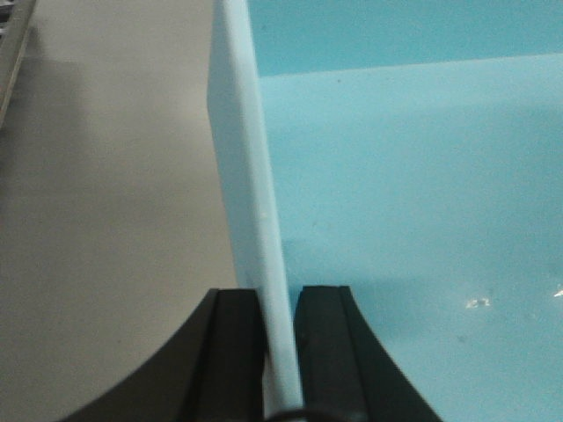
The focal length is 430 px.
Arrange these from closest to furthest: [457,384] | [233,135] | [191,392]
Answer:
[191,392] → [233,135] → [457,384]

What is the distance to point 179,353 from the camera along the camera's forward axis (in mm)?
80

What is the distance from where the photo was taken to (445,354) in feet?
0.570

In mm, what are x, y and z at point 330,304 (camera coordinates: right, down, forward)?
(13, 25, 94)

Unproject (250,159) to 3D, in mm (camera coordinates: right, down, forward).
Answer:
(-4, -7, 92)

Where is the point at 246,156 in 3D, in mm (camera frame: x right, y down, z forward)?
(-5, -7, 93)

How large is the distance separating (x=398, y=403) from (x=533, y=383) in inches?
5.77

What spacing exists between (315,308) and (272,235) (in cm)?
1.9

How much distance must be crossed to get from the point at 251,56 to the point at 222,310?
55 mm

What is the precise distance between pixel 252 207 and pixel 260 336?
0.091ft

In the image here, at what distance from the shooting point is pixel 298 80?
19.7 centimetres

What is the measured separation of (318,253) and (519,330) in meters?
0.092

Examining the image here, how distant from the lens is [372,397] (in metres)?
0.070

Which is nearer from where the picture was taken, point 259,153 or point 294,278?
point 259,153

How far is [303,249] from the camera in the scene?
0.174m

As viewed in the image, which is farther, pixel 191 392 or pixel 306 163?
pixel 306 163

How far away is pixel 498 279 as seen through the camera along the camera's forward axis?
0.189 m

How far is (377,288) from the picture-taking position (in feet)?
0.571

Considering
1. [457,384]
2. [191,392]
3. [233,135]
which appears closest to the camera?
[191,392]

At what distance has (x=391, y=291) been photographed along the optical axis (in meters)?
0.175

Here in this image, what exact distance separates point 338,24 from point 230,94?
0.092 meters

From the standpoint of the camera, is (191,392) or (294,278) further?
(294,278)

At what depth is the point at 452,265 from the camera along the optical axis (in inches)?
7.29
